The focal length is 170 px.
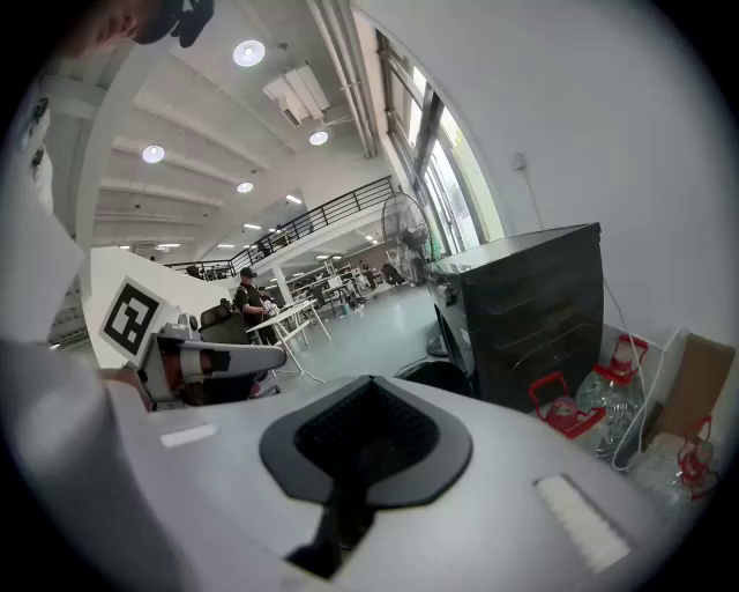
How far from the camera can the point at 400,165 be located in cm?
414.8

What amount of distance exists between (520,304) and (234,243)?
6769 millimetres

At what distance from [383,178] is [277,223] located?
11.896 feet

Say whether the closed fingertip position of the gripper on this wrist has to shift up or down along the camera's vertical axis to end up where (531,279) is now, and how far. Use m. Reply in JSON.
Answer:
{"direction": "up", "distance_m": 0.074}

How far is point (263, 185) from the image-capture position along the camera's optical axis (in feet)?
13.886

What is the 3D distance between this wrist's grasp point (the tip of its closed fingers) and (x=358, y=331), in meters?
2.837

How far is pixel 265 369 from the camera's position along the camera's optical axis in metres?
0.149

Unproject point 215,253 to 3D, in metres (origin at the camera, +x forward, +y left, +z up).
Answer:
(4.602, 5.269, 1.157)

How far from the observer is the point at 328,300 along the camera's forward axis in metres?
4.626

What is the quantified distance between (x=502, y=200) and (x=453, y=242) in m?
2.037

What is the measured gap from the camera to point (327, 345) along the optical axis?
2673 mm

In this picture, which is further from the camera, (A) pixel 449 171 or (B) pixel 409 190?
(B) pixel 409 190

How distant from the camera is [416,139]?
222.8 cm

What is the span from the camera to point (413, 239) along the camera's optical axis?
53.76 inches

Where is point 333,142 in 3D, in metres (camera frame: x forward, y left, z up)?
(4.265, 1.194, 4.362)

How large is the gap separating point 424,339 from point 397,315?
115.0 centimetres

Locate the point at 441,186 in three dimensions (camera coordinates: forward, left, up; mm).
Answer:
(2555, -1142, 1691)

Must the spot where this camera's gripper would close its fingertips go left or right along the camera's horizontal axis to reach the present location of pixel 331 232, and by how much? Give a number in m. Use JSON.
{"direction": "left", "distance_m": 1.187}

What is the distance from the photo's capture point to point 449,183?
2.216 m

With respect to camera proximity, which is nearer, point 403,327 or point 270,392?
point 270,392

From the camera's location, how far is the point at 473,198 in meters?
1.824

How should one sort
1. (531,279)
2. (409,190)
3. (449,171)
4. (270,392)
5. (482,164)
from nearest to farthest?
(531,279)
(482,164)
(270,392)
(449,171)
(409,190)

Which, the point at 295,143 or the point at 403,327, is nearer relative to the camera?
the point at 403,327

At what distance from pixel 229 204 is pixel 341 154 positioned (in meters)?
3.740

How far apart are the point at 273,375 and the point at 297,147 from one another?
556.1 cm

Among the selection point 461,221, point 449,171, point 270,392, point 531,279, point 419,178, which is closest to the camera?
point 531,279

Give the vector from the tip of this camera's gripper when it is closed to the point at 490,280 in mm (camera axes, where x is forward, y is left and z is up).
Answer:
(224, -256, 70)
